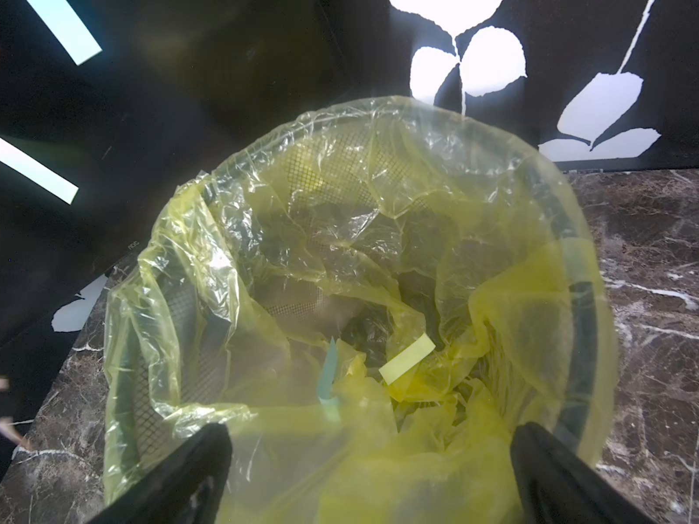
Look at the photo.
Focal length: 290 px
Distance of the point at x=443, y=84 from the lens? 15.3 inches.
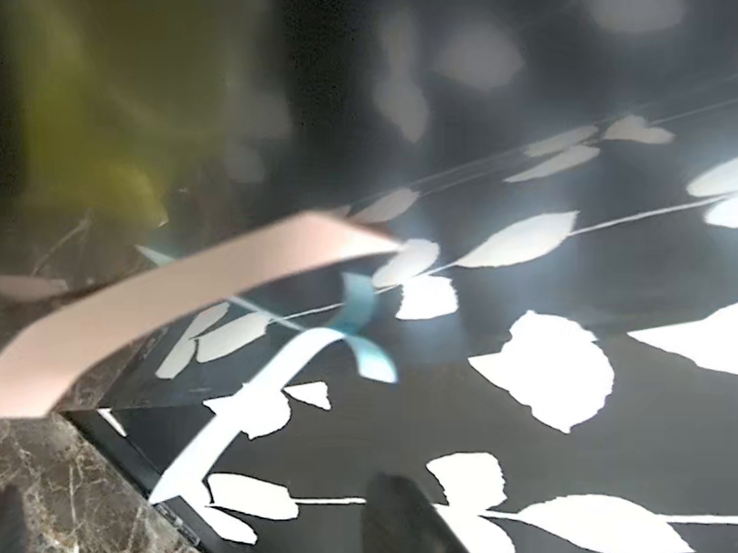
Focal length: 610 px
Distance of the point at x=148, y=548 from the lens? 23.2 inches.
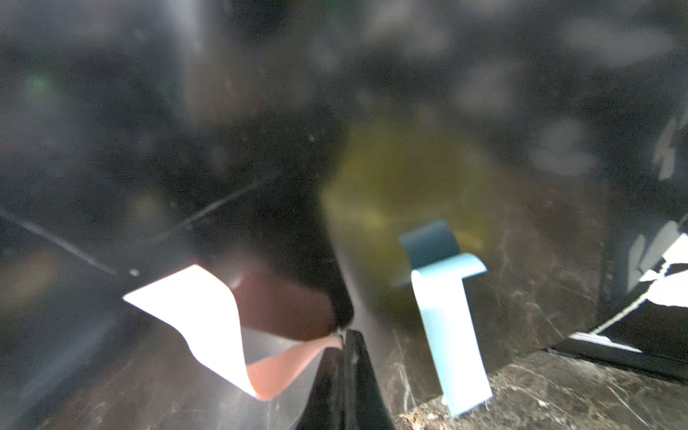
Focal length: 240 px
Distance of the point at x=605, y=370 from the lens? 13.4 inches.
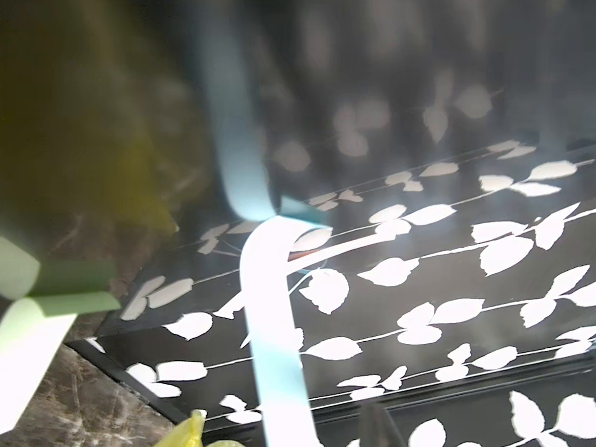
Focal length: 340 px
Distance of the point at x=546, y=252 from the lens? 19.7 inches.
